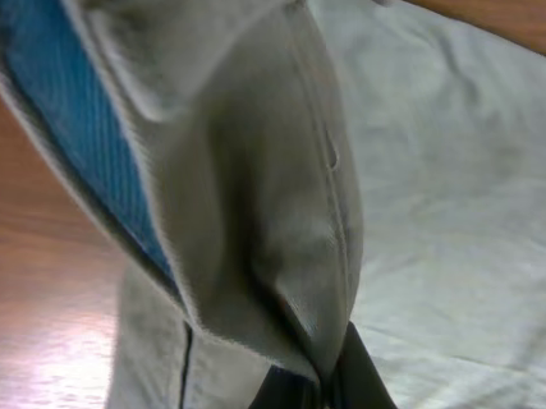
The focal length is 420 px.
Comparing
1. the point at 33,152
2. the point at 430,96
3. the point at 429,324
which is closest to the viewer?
the point at 430,96

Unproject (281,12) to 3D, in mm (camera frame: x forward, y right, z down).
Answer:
(280, 7, -131)

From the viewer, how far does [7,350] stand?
368mm

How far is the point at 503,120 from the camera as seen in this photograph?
261mm

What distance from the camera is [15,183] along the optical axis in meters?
0.346

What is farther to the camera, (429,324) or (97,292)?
(97,292)

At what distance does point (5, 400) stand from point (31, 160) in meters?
0.202

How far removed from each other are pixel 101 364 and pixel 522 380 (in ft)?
1.062

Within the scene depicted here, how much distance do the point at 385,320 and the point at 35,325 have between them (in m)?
0.278

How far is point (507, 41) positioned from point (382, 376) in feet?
0.827

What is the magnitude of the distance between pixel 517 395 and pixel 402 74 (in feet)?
0.809

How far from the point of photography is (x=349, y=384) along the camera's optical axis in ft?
0.211

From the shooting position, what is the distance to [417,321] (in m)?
0.292

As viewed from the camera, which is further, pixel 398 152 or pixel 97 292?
pixel 97 292

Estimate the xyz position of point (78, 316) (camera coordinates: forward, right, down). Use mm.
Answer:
(350, -151, 88)

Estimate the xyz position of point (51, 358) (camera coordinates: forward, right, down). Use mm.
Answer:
(361, -176, 124)

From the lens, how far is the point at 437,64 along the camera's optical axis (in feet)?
0.870

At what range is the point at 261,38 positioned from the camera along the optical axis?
279 millimetres

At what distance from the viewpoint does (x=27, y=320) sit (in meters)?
0.360

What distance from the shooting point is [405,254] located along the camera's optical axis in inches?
11.32

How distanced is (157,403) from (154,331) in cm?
6.0

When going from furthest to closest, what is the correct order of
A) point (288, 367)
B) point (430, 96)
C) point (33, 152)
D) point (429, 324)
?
point (33, 152)
point (429, 324)
point (430, 96)
point (288, 367)

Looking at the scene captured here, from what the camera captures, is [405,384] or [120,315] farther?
[120,315]
